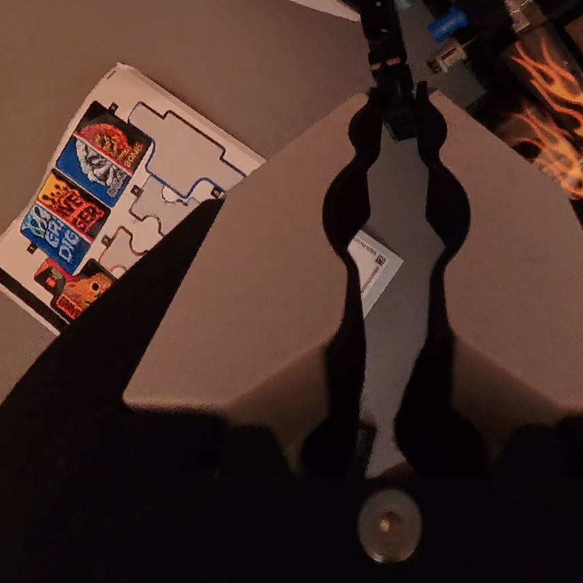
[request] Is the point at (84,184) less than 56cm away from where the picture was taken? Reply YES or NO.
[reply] YES
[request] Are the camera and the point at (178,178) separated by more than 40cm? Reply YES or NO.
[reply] NO
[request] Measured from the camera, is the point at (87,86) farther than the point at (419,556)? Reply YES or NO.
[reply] YES
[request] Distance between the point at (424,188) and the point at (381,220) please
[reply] 1.9cm
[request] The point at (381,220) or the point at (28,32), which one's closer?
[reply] the point at (381,220)
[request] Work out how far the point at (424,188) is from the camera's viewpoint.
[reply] 18.7cm
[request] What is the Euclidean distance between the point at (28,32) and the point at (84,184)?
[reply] 7.5cm
